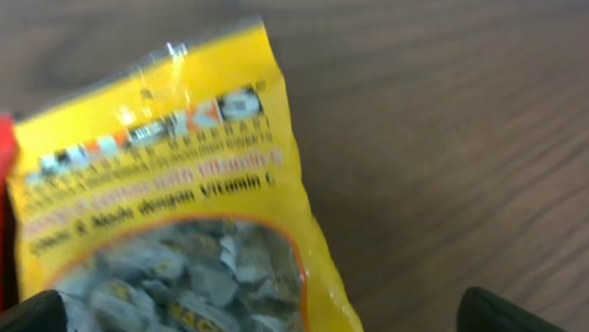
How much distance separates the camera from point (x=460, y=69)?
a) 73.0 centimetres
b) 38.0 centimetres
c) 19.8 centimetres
c

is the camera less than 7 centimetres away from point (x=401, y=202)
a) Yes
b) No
b

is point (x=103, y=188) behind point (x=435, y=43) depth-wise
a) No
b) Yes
a

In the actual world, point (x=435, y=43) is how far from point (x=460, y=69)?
1.9 centimetres.

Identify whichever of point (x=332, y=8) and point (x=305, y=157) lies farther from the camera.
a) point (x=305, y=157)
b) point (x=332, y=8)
b

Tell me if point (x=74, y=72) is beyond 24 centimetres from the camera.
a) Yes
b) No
b

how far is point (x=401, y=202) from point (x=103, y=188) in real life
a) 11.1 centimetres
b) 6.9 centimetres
a

